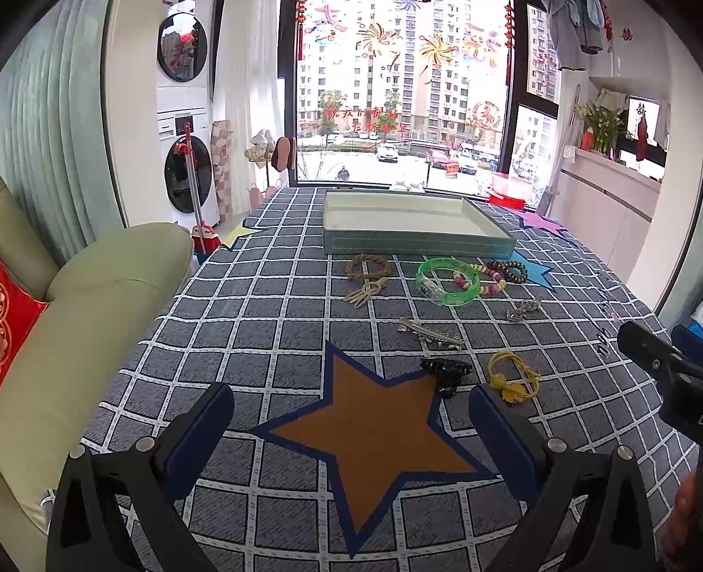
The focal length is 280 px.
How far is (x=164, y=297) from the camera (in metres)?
0.474

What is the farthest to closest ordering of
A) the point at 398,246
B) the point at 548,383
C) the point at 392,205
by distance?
the point at 392,205 > the point at 398,246 > the point at 548,383

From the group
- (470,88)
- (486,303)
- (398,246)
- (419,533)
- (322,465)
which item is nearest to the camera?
(419,533)

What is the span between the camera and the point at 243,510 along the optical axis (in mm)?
115

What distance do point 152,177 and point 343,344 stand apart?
1067 millimetres

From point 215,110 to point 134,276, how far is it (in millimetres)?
1862

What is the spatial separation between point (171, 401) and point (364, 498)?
15.9 cm

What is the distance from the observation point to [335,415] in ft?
0.586

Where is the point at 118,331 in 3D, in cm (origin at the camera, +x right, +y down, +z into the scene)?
(-39.3, 7.0, 35.0)

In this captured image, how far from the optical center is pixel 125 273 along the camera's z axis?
0.466m

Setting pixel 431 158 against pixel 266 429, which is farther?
pixel 431 158

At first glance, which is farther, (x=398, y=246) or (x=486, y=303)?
(x=398, y=246)

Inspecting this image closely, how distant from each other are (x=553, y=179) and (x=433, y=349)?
7.873 feet

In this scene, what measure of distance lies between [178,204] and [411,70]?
188.8cm

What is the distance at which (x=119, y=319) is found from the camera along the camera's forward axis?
14.44 inches

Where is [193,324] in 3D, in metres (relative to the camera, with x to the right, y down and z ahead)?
(-0.158, 0.037, 0.249)

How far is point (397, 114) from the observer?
1.879 metres

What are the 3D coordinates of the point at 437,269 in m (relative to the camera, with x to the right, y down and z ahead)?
(0.110, -0.021, 0.348)

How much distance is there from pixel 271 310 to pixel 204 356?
8.1 cm

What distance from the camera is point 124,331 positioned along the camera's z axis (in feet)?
1.171

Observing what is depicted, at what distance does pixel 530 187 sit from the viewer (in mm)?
1720

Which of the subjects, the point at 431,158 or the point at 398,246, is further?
the point at 431,158

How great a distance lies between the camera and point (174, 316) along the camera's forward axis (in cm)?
25.3
